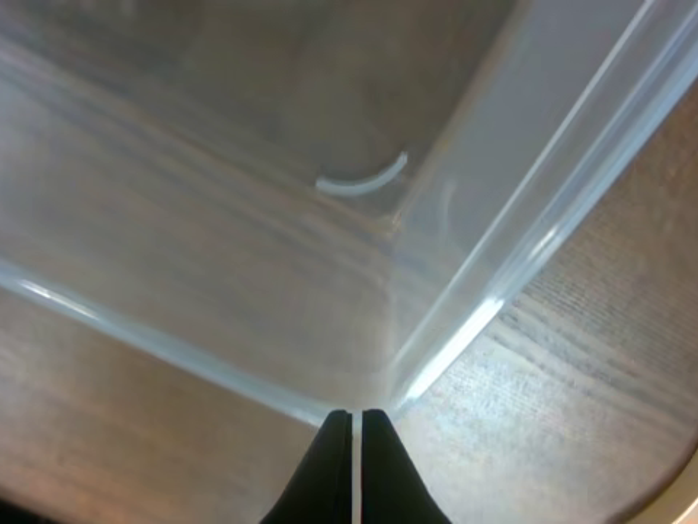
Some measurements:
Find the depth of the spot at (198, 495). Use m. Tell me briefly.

Depth: 0.314 m.

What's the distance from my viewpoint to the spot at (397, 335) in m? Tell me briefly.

Depth: 0.229 m.

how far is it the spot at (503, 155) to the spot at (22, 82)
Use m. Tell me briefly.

Roughly 0.200 m.

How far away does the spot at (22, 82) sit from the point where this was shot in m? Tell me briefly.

Somewhere near 0.196 m.

